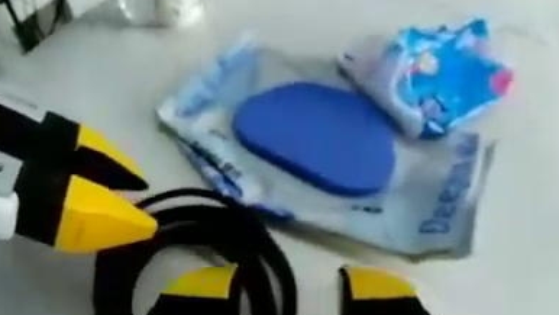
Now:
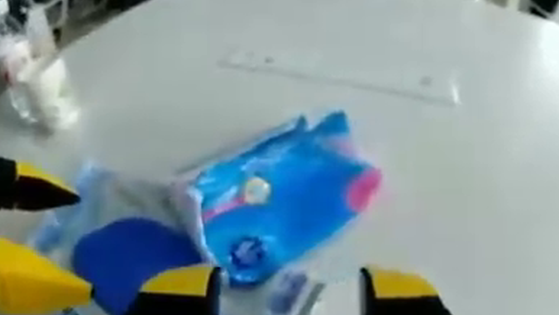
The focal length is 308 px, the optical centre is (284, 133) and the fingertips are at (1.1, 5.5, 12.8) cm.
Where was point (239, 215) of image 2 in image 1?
[417, 79]
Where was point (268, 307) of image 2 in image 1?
[456, 154]
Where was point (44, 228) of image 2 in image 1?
[187, 95]
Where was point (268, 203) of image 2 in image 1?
[436, 75]
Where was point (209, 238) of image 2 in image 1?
[398, 91]
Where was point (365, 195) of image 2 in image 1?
[503, 86]
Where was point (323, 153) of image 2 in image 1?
[469, 48]
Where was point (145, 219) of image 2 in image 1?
[312, 84]
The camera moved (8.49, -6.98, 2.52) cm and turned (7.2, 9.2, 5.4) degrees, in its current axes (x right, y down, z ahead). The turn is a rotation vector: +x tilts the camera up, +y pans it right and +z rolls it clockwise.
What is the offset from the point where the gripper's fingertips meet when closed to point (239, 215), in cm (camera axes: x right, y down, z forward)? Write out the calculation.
Same point in image 1: (417, 79)
Lens distortion: too large to triangulate
Depth ≈ 18.6 cm
Right of the camera ≈ -2.8 cm
Down from the camera ≈ 5.1 cm
From the fingertips = (right, down, depth) − fingertips = (-2.8, 5.1, 18.6) − (1.1, 5.5, 12.8) = (-3.9, -0.4, 5.8) cm
If I closed now, would that point be between the fingertips? no
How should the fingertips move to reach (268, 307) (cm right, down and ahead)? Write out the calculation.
Same point in image 1: (456, 154)
Lens distortion: too large to triangulate
Depth ≈ 14.9 cm
Right of the camera ≈ -0.9 cm
Down from the camera ≈ 9.5 cm
From the fingertips = (right, down, depth) − fingertips = (-0.9, 9.5, 14.9) − (1.1, 5.5, 12.8) = (-2.0, 4.0, 2.1) cm
If I closed now, would that point be between the fingertips? no
